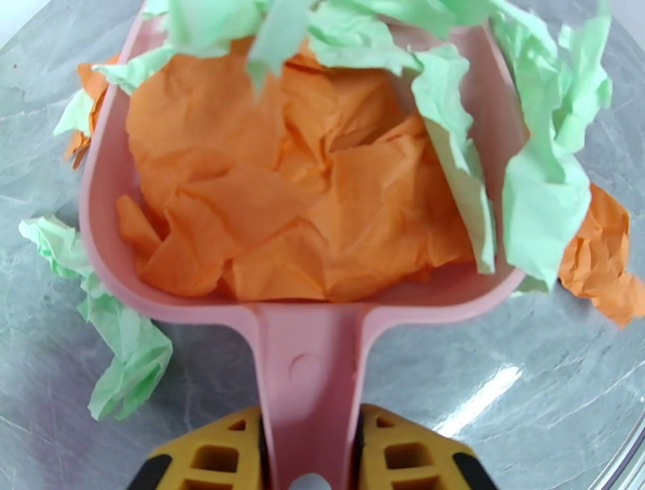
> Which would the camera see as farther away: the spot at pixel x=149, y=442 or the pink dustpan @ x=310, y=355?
The spot at pixel x=149, y=442.
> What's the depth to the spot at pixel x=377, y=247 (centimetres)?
8.7 centimetres.
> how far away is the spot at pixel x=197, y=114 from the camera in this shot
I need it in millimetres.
78 millimetres.
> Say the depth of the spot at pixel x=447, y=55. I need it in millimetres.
84 millimetres.
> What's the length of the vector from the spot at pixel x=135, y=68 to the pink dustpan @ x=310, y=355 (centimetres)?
9.6 centimetres.
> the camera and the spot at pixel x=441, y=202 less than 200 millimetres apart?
Yes.
